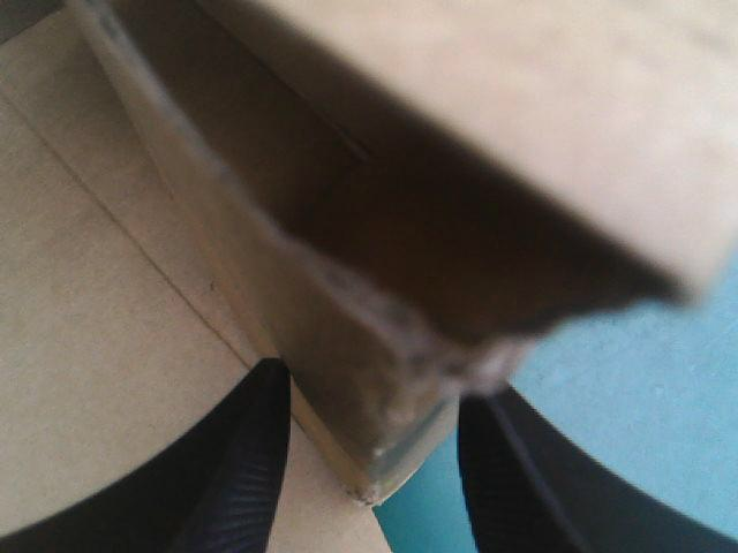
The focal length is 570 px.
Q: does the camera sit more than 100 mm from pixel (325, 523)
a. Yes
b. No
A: a. Yes
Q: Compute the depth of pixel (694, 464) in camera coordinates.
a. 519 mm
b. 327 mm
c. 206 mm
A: c. 206 mm
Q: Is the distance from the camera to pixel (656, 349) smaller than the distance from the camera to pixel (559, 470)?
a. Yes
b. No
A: b. No
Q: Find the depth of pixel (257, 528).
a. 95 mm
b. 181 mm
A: a. 95 mm
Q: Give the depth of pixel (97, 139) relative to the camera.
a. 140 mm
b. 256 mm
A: b. 256 mm
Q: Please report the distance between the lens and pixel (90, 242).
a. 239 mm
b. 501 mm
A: a. 239 mm
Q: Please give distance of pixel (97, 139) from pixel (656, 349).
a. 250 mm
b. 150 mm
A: a. 250 mm
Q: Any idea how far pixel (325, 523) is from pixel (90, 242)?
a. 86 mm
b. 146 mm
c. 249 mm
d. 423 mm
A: b. 146 mm
